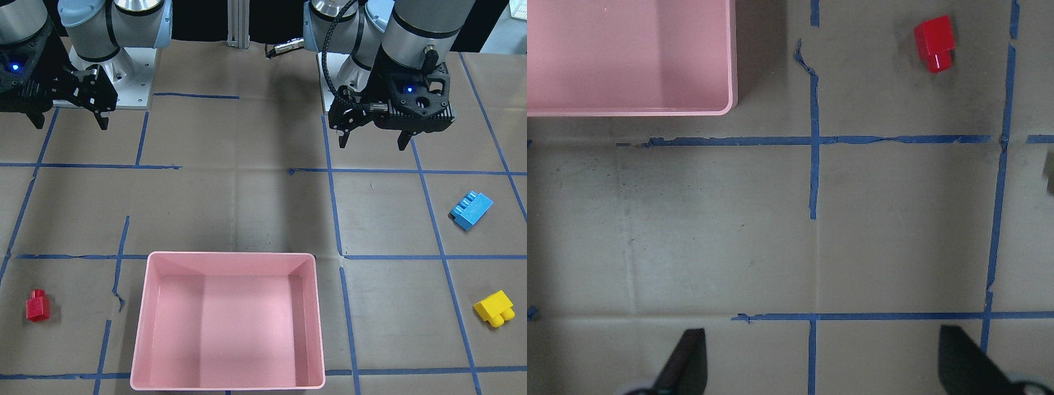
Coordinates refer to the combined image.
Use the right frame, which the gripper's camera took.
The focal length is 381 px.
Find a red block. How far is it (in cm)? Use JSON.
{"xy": [935, 43], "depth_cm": 42.7}
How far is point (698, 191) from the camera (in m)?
0.491
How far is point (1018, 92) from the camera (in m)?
0.467
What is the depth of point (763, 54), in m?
0.459
